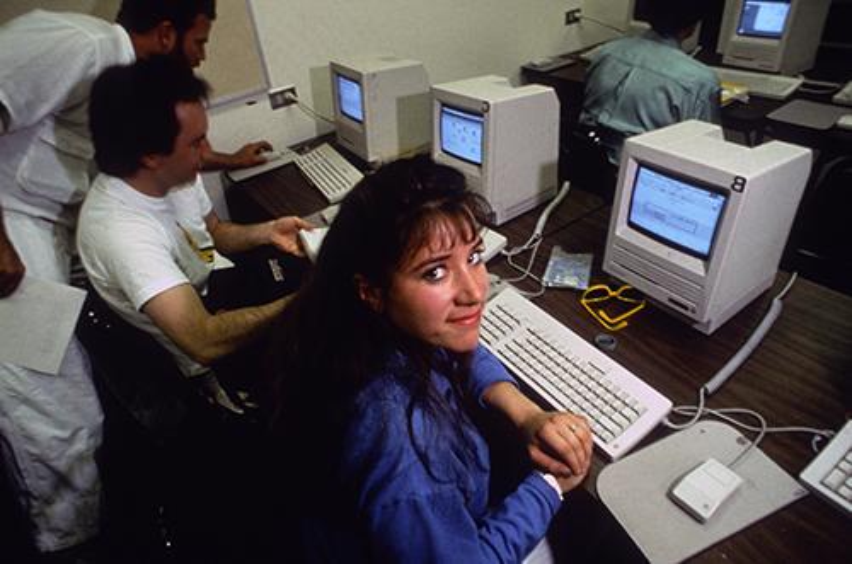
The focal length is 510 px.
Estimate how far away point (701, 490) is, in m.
0.800
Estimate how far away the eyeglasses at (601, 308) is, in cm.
126.6
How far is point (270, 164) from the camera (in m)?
2.181
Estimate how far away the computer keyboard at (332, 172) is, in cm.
202.5
